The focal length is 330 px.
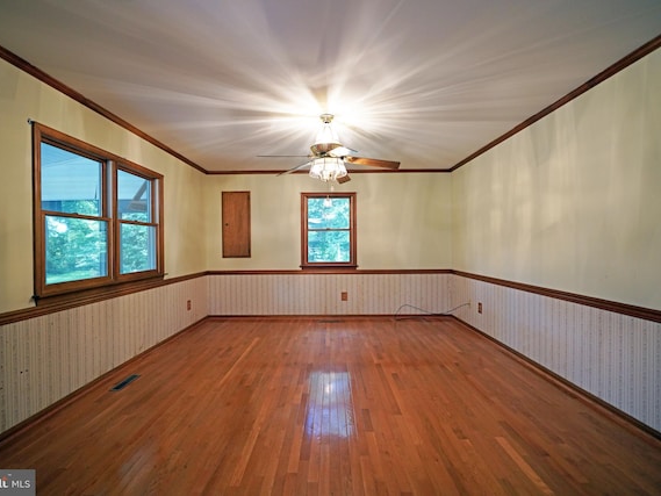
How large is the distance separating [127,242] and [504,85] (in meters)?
3.93

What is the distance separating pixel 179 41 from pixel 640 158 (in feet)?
10.1

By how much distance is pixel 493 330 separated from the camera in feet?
13.6

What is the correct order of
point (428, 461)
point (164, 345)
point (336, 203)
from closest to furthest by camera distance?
1. point (428, 461)
2. point (164, 345)
3. point (336, 203)

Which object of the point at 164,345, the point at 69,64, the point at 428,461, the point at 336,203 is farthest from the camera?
the point at 336,203

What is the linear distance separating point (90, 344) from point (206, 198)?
124 inches

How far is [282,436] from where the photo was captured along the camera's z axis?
2.15 m

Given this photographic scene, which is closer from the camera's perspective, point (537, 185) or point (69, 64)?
point (69, 64)

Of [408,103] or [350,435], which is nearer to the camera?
[350,435]

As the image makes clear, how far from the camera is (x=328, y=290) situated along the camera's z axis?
551 centimetres

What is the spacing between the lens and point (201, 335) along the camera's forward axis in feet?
14.8

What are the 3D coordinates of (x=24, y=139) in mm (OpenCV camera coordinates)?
(-2146, -758, 2254)

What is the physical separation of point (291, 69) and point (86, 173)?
212cm

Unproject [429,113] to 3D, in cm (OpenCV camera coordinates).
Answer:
(94, -129, 314)

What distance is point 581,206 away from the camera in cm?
272

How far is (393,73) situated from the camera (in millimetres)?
2409

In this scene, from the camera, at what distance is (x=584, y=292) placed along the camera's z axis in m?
2.69

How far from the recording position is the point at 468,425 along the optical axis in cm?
227

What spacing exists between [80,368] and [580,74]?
4621 mm

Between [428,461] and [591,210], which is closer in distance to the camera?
[428,461]

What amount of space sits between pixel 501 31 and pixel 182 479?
313cm

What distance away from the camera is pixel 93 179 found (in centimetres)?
303

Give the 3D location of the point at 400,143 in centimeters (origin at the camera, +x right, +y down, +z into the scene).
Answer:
(87, -131, 410)
